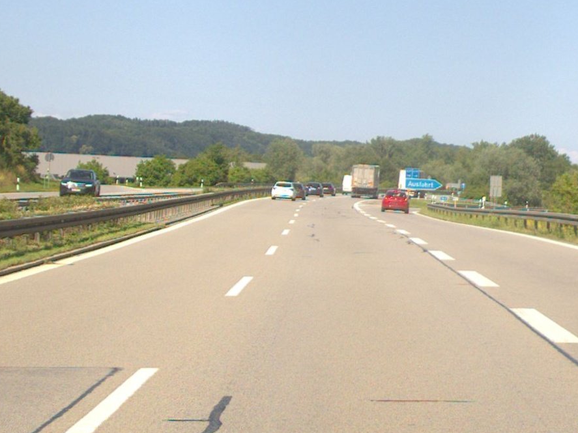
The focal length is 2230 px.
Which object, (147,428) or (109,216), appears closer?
(147,428)

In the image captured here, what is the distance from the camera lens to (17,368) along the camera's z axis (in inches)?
713

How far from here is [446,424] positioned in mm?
14062

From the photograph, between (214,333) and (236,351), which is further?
(214,333)

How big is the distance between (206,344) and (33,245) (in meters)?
20.8

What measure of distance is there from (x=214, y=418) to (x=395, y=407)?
4.51ft

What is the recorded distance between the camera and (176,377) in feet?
57.5

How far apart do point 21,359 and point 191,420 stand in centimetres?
488

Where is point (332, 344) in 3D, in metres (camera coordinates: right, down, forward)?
(0.41, 1.20, 21.09)

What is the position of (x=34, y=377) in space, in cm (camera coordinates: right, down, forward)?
(-195, 123, 1725)

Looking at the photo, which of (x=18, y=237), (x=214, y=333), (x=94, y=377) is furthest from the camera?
(x=18, y=237)

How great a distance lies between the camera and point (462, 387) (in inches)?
657

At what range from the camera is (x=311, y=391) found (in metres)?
16.3

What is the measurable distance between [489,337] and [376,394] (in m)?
6.04

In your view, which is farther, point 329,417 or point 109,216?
point 109,216

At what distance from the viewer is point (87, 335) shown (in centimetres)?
2183

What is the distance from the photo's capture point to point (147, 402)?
1549 centimetres

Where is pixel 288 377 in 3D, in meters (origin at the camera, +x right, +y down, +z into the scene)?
(0.00, 1.25, 17.54)

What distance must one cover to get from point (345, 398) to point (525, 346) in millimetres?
5223

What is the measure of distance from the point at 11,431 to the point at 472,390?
4.14 m

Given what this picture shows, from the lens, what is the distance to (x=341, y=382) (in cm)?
1707

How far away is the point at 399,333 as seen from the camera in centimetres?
2243

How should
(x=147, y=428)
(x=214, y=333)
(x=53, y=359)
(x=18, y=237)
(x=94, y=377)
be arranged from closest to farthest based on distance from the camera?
(x=147, y=428) < (x=94, y=377) < (x=53, y=359) < (x=214, y=333) < (x=18, y=237)
